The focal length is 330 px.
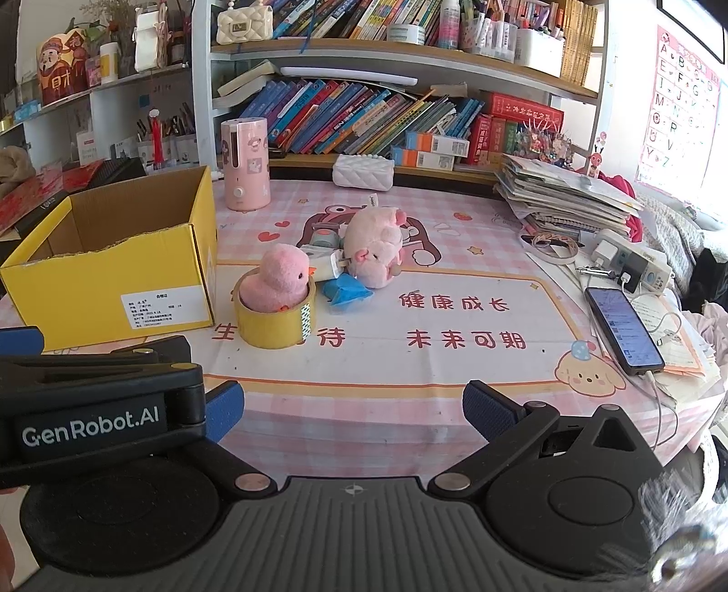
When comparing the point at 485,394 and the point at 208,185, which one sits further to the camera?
the point at 208,185

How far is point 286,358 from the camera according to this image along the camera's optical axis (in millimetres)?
311

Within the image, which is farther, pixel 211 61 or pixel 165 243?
pixel 211 61

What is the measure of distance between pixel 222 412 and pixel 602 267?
609 mm

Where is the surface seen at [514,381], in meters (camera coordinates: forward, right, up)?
(0.298, 0.160, -0.077)

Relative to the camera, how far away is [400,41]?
0.547 meters

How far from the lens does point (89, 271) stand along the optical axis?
251mm

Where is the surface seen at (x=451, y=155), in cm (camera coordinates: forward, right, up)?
(71.5, 23.3, 34.0)

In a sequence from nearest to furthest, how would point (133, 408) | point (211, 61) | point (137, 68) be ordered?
1. point (133, 408)
2. point (137, 68)
3. point (211, 61)

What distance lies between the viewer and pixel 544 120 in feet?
2.231

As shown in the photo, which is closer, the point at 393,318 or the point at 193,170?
the point at 393,318

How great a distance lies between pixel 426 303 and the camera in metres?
0.390

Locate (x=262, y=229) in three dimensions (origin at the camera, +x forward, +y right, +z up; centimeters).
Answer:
(52.3, -14.1, 11.6)

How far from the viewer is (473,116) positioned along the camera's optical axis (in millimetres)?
696

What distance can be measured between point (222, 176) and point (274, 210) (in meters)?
0.243

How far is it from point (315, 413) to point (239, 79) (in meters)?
0.756

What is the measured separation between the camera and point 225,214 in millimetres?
570

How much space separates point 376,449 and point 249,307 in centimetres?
17.6

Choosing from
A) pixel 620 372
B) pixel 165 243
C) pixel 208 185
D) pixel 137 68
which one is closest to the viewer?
pixel 165 243

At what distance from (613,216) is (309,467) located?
66.1 centimetres

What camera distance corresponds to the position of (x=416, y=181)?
743 mm

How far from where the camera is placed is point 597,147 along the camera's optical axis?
602 millimetres

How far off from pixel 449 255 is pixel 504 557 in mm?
478
